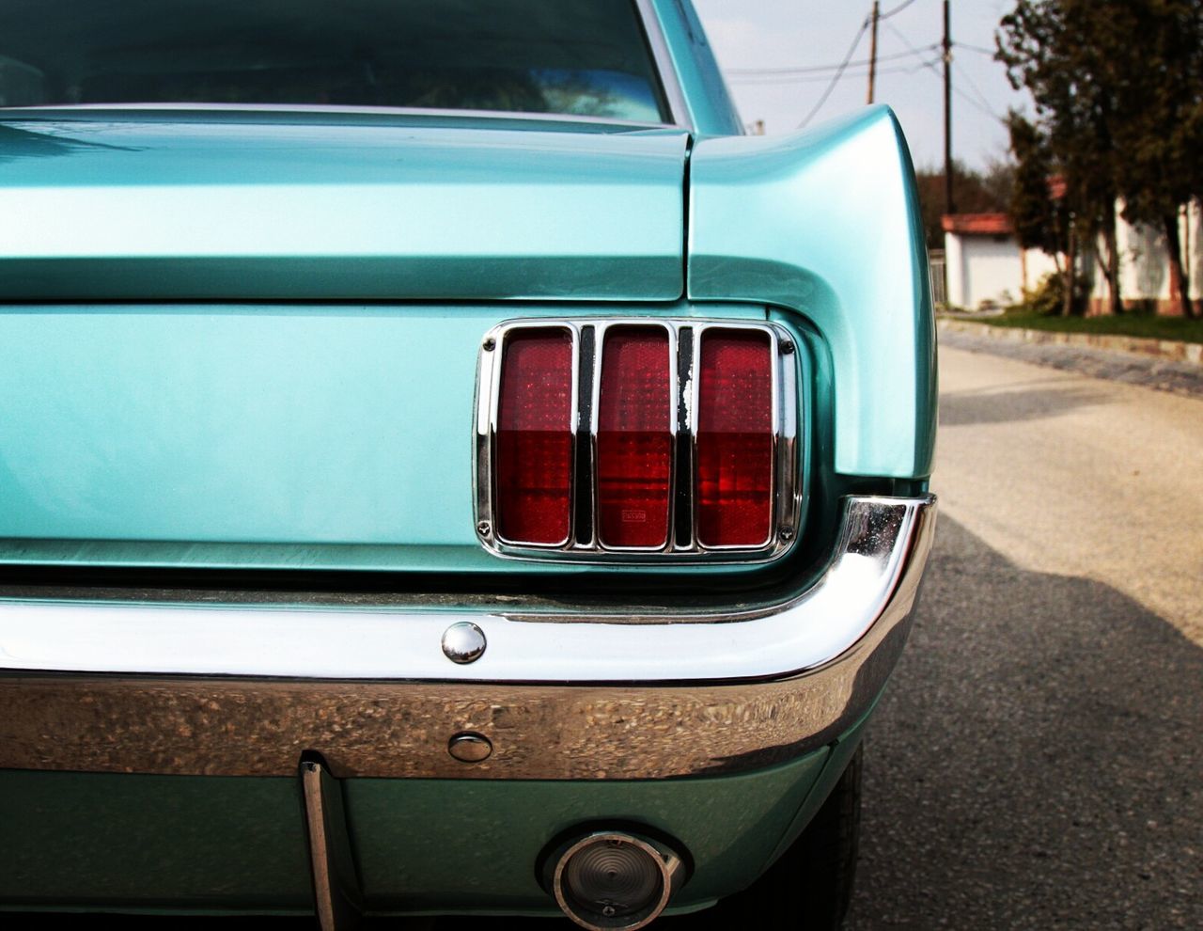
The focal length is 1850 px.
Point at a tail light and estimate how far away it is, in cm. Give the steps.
Position in the image: (638, 441)
Endpoints: (476, 438), (797, 441)
Apparent span = sqrt((797 - 476)^2 + (441 - 438)^2) = 321 px
True span: about 21.1 cm
Distance from the camera = focal length * true span / apparent span = 1850 * 21.1 / 321 = 121.6 cm
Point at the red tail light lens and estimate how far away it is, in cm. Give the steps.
Position in the image: (635, 437)
Endpoints: (632, 545), (635, 326)
Apparent span = sqrt((635 - 632)^2 + (545 - 326)^2) = 219 px
True span: about 14.4 cm
Distance from the camera = focal length * true span / apparent span = 1850 * 14.4 / 219 = 121.6 cm
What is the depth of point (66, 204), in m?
1.222
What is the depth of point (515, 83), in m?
1.823
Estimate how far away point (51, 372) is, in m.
1.239
